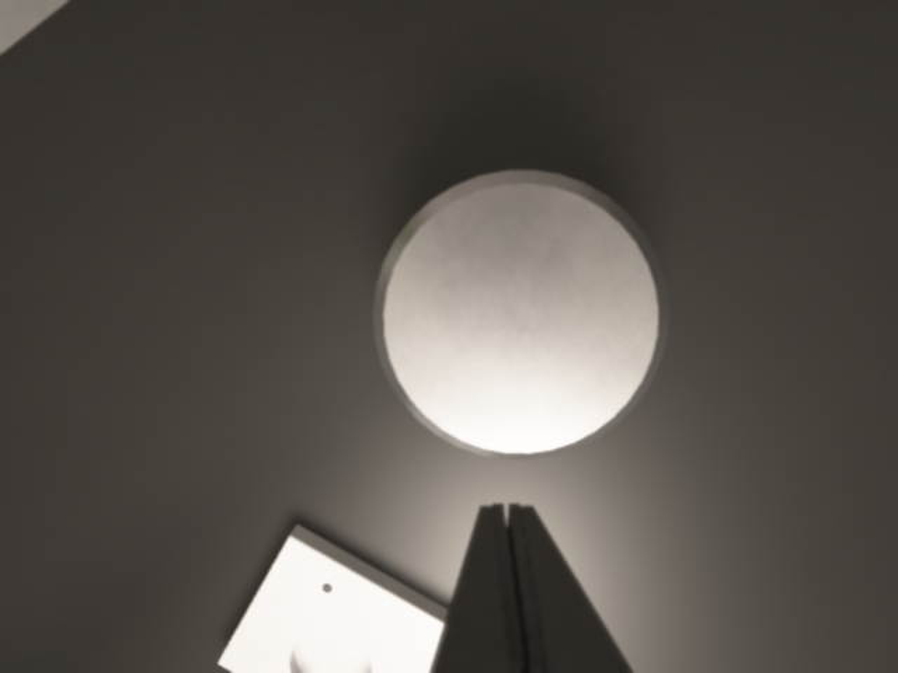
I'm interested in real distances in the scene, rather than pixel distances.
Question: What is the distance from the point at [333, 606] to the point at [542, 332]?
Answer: 5.3 inches

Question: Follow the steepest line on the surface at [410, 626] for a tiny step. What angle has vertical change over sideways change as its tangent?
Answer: 0°

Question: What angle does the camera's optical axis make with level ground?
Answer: 78°

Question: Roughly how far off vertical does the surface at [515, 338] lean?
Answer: 90°

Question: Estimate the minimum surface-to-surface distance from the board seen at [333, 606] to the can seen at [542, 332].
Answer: 2.8 inches

